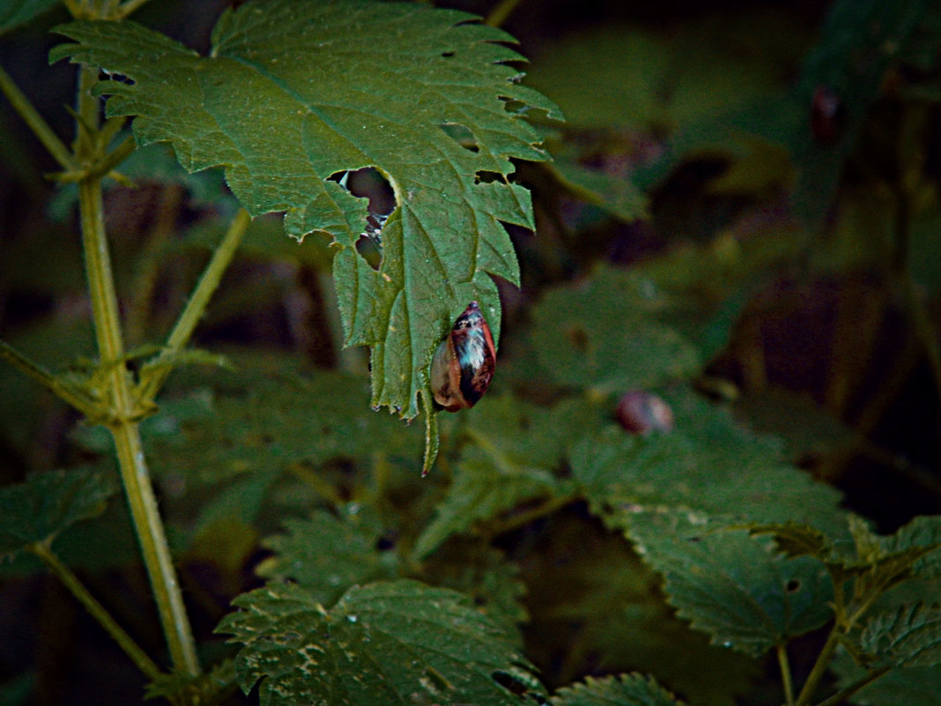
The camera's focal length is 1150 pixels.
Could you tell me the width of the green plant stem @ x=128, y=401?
approx. 4 millimeters
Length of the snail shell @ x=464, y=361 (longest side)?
approx. 15 millimeters
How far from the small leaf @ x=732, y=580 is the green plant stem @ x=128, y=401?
approx. 99 millimeters
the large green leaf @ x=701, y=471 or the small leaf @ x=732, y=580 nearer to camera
the small leaf
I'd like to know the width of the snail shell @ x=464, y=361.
approx. 8 millimeters
